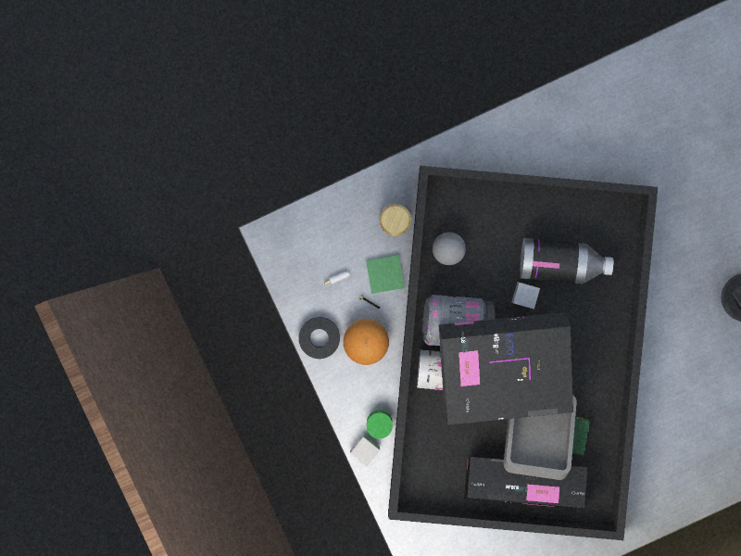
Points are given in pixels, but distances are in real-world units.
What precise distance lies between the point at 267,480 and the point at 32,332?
0.61m

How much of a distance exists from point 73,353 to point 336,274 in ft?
2.02

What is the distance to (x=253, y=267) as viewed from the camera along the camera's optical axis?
3.83 metres

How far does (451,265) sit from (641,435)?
441mm

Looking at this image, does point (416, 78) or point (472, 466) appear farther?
point (416, 78)

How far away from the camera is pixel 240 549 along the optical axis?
10.422ft

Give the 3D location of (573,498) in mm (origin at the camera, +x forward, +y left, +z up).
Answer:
(2942, -343, -371)

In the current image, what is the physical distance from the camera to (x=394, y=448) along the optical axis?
2997 mm

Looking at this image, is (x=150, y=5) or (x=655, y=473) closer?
(x=655, y=473)

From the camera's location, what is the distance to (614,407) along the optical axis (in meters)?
3.01

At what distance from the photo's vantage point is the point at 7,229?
3.82 m

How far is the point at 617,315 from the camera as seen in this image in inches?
118.38

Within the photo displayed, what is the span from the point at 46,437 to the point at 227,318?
479 mm

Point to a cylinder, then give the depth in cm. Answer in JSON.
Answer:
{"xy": [379, 423], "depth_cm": 297.4}

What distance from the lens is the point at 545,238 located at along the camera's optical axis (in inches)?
118.18

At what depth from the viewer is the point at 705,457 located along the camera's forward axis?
3020 mm

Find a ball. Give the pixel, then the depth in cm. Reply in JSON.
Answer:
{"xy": [448, 248], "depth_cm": 294.6}

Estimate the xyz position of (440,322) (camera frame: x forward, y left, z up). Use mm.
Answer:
(2903, -116, -73)
